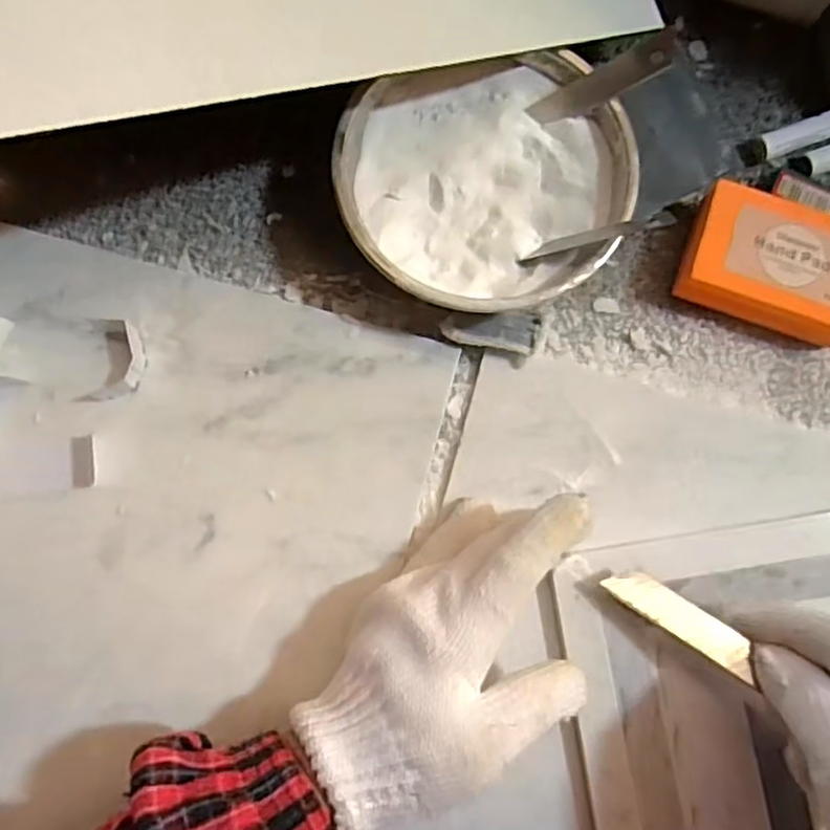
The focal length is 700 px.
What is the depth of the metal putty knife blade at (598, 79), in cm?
35.5
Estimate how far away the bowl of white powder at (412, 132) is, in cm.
36.4
